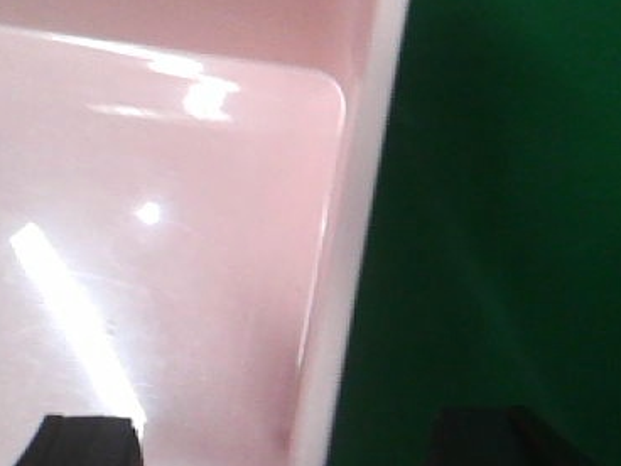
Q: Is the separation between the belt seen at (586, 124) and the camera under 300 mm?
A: yes
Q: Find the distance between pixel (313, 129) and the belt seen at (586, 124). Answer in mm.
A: The real-world distance between pixel (313, 129) and the belt seen at (586, 124) is approximately 75 mm.
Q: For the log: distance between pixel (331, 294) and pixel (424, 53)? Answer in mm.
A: As the crow flies, pixel (331, 294) to pixel (424, 53) is 120 mm.
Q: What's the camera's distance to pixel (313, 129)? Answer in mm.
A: Pixel (313, 129) appears at a camera distance of 227 mm.
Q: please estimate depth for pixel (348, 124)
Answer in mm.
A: In camera coordinates, pixel (348, 124) has a depth of 225 mm.
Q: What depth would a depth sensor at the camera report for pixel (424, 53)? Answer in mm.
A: The distance between the lens and pixel (424, 53) is 240 mm.
